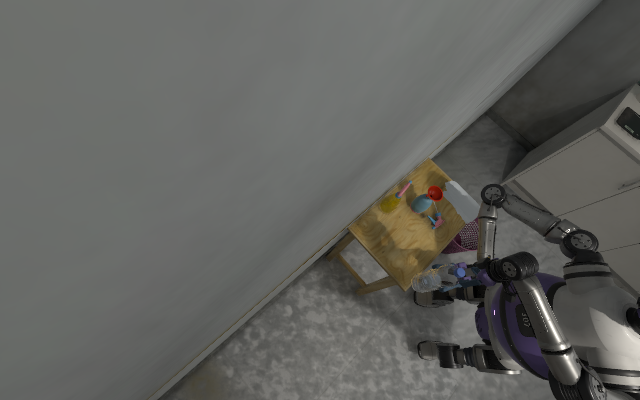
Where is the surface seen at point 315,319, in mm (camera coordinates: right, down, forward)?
(-30, 784, 1925)

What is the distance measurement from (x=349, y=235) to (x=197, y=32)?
149.0cm

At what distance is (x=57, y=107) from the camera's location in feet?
0.253

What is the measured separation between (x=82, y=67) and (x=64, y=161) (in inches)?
1.31

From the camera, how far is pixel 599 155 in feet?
6.399

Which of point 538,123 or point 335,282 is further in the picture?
point 538,123

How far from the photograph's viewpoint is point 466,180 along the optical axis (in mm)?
2597

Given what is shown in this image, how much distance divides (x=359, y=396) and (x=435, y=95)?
6.330 ft

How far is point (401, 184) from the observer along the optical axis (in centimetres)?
159.4

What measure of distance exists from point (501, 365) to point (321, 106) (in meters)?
1.756

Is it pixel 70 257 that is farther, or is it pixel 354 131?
pixel 354 131

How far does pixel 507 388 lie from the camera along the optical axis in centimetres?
197.5

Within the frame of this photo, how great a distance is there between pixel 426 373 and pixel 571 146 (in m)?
1.842

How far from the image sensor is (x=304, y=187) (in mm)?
314

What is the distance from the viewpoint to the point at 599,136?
189.1 cm

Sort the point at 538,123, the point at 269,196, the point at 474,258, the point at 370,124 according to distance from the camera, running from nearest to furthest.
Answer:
the point at 269,196 → the point at 370,124 → the point at 474,258 → the point at 538,123

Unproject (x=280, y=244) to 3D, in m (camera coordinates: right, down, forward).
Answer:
(-0.066, 0.074, 0.489)

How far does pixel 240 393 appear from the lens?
5.566 feet

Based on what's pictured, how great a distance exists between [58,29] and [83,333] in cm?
21.7

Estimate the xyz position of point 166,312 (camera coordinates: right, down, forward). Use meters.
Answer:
(-0.164, 0.120, 0.314)

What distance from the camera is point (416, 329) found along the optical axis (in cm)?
201.8

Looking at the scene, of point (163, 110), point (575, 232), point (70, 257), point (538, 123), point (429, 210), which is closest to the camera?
point (163, 110)

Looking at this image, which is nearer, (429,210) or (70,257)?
(70,257)
